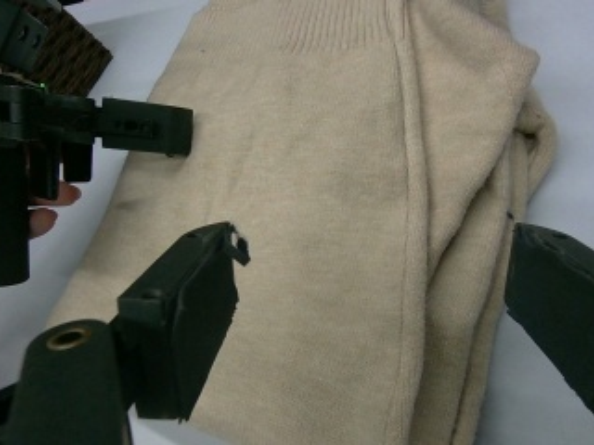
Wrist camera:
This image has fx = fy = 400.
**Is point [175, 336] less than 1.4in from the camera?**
No.

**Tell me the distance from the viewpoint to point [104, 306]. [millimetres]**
205mm or so.

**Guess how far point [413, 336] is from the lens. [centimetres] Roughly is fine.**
About 12cm from the camera.

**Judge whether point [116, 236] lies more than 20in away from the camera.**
No.

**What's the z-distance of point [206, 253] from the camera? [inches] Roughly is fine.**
3in, roughly.

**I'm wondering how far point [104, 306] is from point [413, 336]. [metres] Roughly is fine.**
Estimated: 0.15m.

